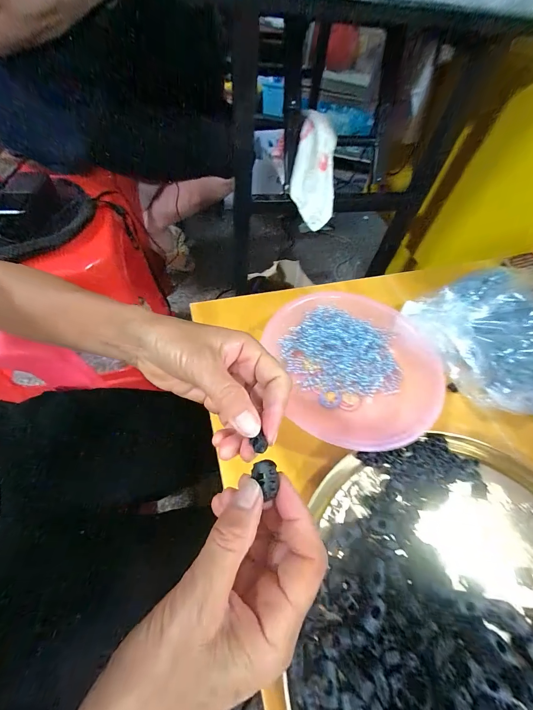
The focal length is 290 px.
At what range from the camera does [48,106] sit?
56.0cm

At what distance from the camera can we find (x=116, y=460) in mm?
393

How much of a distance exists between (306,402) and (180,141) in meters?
0.817

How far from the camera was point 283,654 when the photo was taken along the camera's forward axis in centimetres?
12.7

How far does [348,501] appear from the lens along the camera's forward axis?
259 millimetres

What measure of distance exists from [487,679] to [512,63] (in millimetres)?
767

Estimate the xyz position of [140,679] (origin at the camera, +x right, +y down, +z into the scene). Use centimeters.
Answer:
(-5.2, 13.4, 11.9)

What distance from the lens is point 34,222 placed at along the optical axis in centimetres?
45.4

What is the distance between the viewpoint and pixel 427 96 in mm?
586

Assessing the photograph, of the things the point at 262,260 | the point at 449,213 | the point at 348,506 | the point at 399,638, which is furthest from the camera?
the point at 262,260

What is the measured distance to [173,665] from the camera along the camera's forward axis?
0.120 meters

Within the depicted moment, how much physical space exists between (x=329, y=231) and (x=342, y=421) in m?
1.043

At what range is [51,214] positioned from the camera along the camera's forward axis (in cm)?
48.1

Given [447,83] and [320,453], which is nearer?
[320,453]

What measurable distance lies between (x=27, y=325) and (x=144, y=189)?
77.7 cm

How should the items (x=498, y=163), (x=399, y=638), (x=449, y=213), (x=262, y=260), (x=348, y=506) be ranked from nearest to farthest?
1. (x=399, y=638)
2. (x=348, y=506)
3. (x=498, y=163)
4. (x=449, y=213)
5. (x=262, y=260)

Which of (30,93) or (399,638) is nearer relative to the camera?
(399,638)

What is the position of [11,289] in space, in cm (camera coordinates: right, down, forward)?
(-23.3, -6.0, 26.3)

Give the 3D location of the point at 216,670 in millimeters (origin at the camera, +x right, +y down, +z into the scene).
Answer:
(-21, 133, 121)

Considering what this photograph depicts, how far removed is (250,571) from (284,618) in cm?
4.2

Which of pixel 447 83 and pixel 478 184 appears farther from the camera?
pixel 478 184

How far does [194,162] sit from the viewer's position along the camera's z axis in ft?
2.687

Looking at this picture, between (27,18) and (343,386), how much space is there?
0.776m
